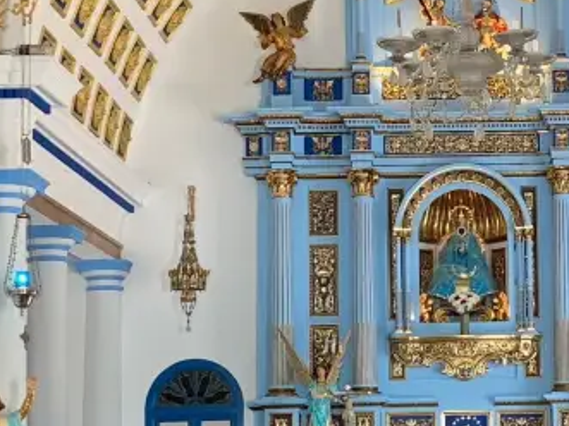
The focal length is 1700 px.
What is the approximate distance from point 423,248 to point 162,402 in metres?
3.57

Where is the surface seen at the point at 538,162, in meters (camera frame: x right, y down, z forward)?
(3.05, -0.61, 20.26)

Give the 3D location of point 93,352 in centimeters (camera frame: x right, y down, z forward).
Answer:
(-217, 161, 1987)

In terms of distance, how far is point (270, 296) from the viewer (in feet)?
66.2

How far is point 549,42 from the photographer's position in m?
20.2

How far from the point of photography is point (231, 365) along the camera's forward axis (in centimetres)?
2018

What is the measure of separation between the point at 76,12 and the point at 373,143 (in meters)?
4.70

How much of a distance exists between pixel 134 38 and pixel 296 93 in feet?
7.29

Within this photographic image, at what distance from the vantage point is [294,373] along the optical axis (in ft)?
64.9

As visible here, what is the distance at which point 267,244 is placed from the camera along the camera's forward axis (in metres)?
20.3

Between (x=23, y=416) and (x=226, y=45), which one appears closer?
(x=23, y=416)

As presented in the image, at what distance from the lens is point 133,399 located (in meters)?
20.1

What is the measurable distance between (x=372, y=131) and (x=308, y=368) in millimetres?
2907

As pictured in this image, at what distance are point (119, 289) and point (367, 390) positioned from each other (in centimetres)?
312

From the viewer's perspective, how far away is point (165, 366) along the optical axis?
20.2 m

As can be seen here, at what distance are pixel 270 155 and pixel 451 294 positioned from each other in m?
2.71

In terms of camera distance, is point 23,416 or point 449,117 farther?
point 449,117

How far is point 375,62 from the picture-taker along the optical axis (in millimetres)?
20322

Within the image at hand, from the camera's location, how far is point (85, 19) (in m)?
17.3

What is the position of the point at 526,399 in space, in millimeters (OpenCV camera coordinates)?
(2821, 2183, 19685)
